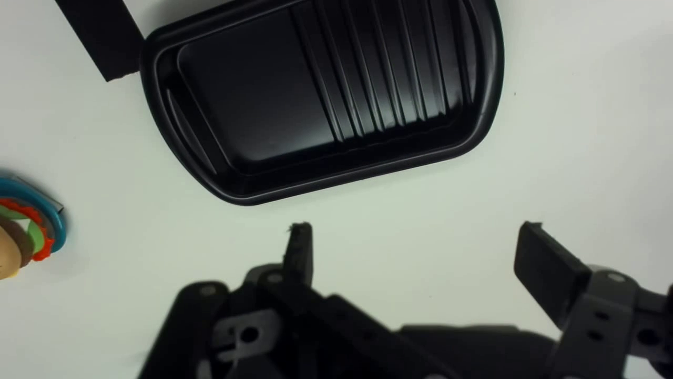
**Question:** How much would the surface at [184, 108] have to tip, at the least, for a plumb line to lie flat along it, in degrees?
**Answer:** 21 deg

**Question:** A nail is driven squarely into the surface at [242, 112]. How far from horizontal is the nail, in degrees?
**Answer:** 90 deg

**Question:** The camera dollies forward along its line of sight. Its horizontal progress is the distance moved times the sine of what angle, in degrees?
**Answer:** 33 deg

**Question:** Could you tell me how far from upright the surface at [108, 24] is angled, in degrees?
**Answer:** 86 deg

